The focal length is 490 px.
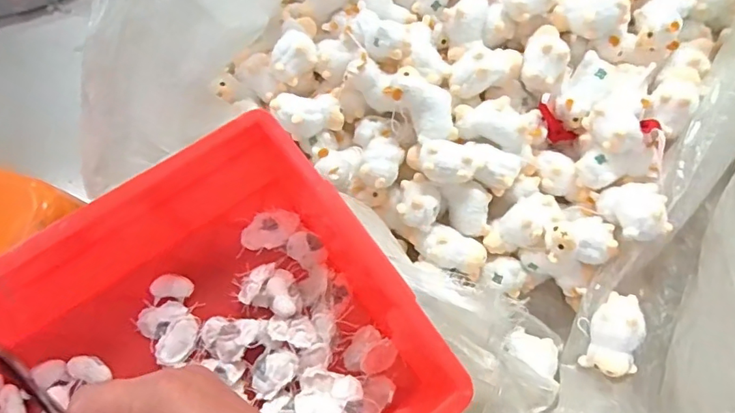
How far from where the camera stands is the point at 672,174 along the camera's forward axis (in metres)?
0.747

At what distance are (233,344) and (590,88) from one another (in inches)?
28.09

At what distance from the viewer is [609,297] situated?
75.6 centimetres

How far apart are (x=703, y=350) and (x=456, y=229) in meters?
0.364

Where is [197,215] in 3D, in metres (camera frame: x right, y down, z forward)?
(-0.140, 0.008, 0.401)

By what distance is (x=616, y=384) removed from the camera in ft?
2.296

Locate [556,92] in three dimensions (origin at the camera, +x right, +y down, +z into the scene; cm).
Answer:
(31.6, -19.1, 82.3)

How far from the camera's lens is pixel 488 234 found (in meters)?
0.804

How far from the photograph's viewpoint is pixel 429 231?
2.586 ft

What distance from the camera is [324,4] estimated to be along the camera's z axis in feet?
2.937

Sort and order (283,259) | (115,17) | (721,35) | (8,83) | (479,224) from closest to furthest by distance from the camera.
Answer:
1. (283,259)
2. (115,17)
3. (479,224)
4. (721,35)
5. (8,83)

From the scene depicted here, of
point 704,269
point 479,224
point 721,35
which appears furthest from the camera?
point 721,35

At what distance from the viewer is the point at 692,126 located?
29.47 inches

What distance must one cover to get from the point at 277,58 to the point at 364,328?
576 millimetres

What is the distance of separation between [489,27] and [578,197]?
1.084ft

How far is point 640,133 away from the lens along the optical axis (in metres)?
0.722

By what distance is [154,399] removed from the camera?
229 millimetres

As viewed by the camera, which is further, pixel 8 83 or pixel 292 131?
pixel 8 83

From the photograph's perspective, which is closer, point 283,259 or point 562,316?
point 283,259

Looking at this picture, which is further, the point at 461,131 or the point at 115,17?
the point at 461,131

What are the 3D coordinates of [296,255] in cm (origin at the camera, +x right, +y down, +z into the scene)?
(-5.8, 3.9, 39.8)

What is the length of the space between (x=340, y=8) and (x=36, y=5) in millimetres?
818

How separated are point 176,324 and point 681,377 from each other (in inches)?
24.17
